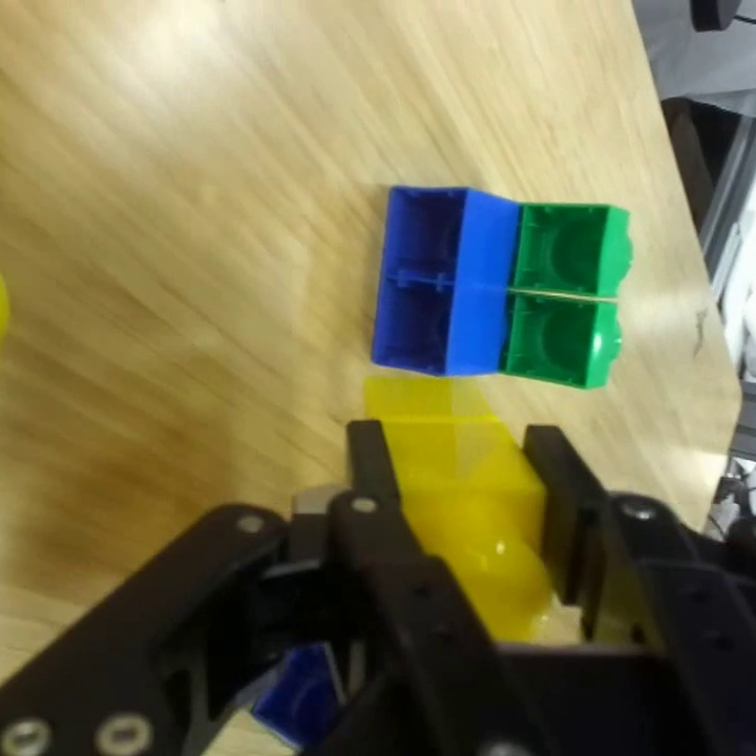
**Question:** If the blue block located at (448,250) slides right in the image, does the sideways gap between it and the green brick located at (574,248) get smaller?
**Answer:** Yes

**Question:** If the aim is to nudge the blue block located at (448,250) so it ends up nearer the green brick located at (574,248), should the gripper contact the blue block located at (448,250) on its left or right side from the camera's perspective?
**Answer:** Left

